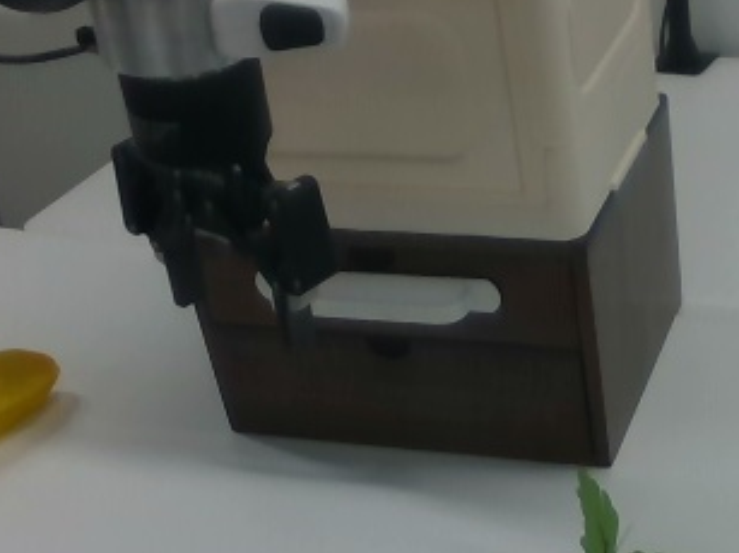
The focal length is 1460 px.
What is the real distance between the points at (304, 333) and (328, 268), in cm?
4.6
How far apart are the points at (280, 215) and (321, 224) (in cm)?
2.7
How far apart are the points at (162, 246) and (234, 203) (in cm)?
8.5
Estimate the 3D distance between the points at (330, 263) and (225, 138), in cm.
8.9
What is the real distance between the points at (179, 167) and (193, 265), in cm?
11.9
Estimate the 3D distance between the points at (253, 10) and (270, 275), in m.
0.15
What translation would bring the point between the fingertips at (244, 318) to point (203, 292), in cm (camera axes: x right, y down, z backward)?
-3.0, -1.7, -2.7
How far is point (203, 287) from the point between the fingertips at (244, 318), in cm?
4.4
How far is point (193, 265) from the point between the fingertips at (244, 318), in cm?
4.9
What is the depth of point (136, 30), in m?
0.73
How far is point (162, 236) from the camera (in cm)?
85.8
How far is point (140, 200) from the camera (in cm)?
85.9
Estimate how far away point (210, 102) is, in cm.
75.9
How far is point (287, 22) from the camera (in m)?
0.75
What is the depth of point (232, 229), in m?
0.80
